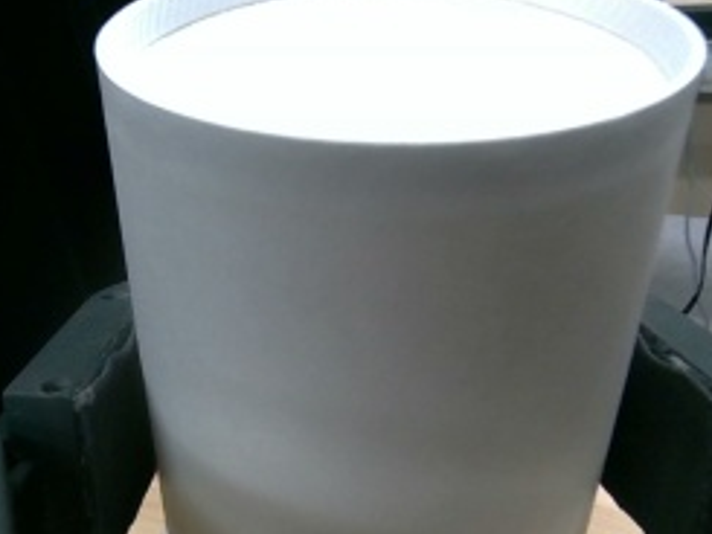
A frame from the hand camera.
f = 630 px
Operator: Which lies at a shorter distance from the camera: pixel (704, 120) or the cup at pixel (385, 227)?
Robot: The cup at pixel (385, 227), I think.
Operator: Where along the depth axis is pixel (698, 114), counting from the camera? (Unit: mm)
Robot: I'd say 1236 millimetres.
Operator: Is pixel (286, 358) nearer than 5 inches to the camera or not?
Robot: Yes
